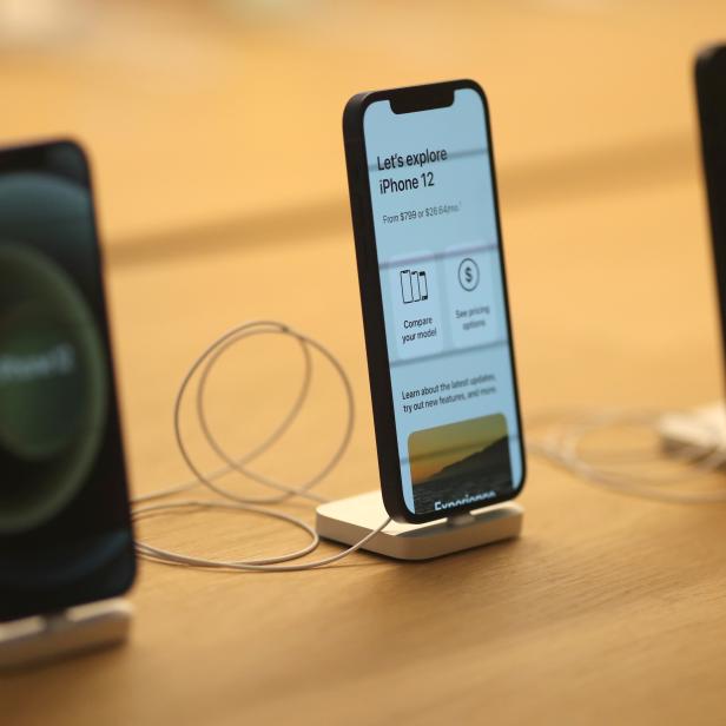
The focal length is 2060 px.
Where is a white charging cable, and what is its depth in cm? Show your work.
Location: (245, 460)
Opposite edges: (224, 568), (281, 323)
Size in pixels = sqrt((281 - 224)**2 + (568 - 323)**2) = 252 px
True size ~ 9.1 cm
Distance = focal length * true size / size in pixels = 2060 * 9.1 / 252 = 74.4 cm
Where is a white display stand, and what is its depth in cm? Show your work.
Location: (415, 535)
Opposite edges: (316, 526), (519, 530)
Size in pixels = sqrt((519 - 316)**2 + (530 - 526)**2) = 203 px
True size ~ 6.9 cm
Distance = focal length * true size / size in pixels = 2060 * 6.9 / 203 = 70.0 cm
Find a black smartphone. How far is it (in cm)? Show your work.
Location: (435, 299)
Opposite edges: (414, 87), (456, 512)
Size in pixels = sqrt((456 - 414)**2 + (512 - 87)**2) = 427 px
True size ~ 14.1 cm
Distance = focal length * true size / size in pixels = 2060 * 14.1 / 427 = 68.0 cm
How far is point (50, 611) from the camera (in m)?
0.61
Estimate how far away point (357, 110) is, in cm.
65.9
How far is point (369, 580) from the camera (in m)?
0.68
